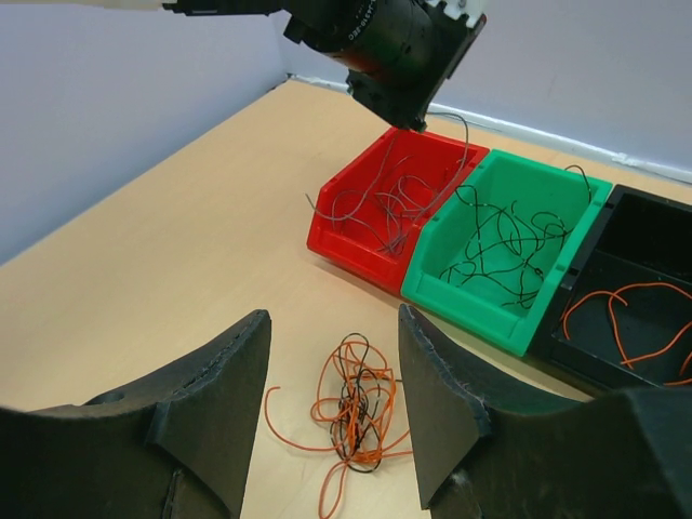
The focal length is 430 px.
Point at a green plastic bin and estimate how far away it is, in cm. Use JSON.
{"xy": [544, 197], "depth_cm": 43.1}
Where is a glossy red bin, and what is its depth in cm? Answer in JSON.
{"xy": [422, 173], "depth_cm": 51.4}
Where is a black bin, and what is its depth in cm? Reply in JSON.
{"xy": [638, 242], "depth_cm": 40.0}
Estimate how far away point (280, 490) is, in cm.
32.4
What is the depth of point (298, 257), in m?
0.488
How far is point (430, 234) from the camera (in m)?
0.379
